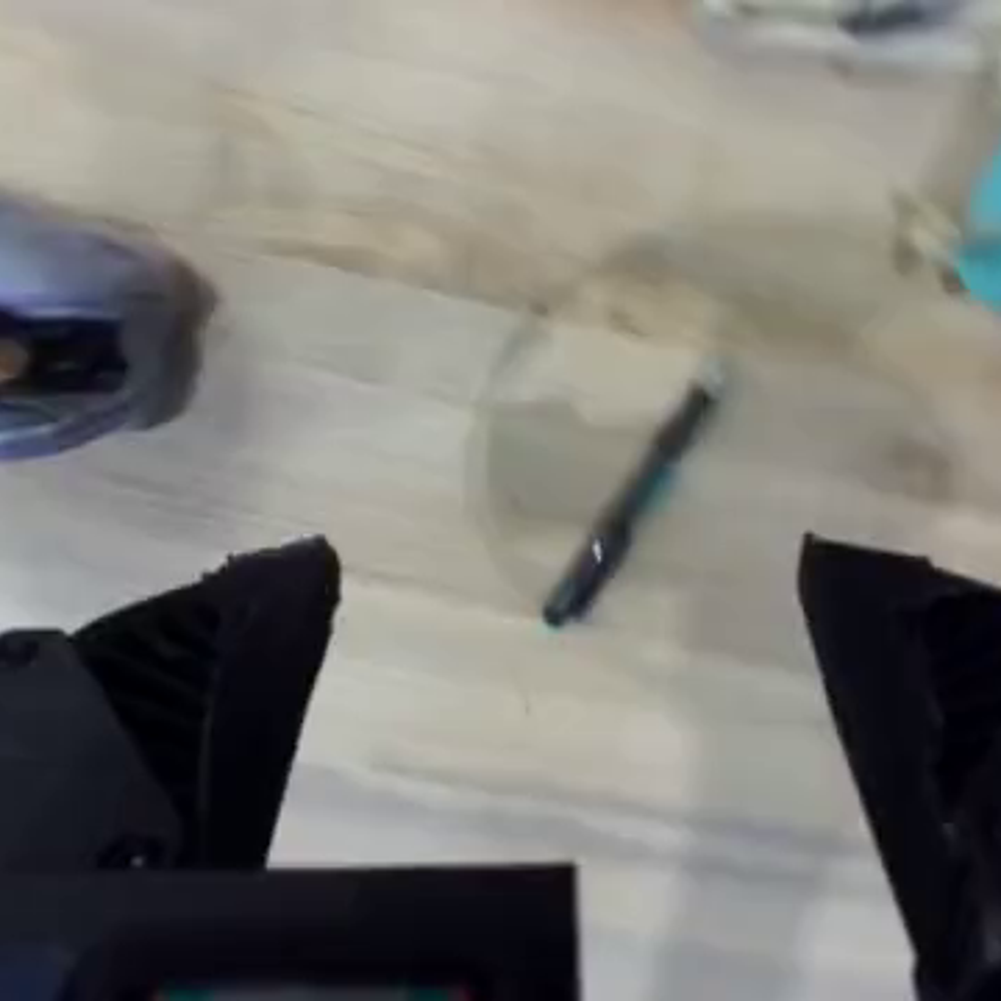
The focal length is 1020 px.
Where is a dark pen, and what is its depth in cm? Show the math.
Location: (632, 501)
Endpoints: (554, 626), (724, 362)
Size in pixels = √((724 − 554)² + (626 − 362)²) = 314 px
Physical size ≈ 14.2 cm
Distance from the camera = focal length × physical size / size in pixels = 1020 × 14.2 / 314 = 46.1 cm
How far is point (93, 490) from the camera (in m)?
0.464
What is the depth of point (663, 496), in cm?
46.3
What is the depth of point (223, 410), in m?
0.458
